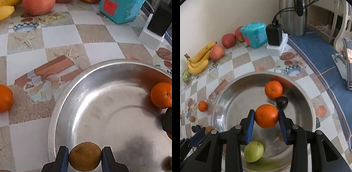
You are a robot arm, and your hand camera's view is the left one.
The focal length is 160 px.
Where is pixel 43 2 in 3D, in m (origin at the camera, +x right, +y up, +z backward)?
(-0.084, 0.175, -0.278)

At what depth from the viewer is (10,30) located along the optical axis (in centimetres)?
27.1

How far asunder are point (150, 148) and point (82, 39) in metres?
0.22

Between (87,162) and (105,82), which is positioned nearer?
(87,162)

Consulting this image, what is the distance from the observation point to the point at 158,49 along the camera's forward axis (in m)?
0.31

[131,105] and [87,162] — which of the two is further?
[131,105]

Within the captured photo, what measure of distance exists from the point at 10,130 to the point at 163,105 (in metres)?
0.21

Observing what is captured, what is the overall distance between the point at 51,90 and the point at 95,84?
0.06m

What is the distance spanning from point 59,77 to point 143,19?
11.62 inches

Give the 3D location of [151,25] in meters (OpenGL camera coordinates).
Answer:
(0.132, 0.128, -0.280)

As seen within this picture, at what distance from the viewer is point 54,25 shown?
0.957 feet

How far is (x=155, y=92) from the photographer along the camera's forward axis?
0.690ft

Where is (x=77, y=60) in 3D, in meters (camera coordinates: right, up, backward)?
(-0.013, 0.041, -0.248)

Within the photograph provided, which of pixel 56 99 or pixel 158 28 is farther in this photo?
pixel 158 28

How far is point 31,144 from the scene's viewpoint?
6.65 inches

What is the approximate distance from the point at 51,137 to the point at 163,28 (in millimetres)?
285

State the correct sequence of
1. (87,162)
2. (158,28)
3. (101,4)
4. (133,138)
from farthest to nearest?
(101,4), (158,28), (133,138), (87,162)

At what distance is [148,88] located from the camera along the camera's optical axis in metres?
0.24

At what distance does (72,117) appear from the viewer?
18.4 centimetres

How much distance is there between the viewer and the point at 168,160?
18.1cm

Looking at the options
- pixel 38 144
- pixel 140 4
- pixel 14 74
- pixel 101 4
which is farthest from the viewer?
pixel 101 4

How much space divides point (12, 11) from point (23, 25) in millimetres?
48

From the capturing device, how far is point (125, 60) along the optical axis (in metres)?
0.22
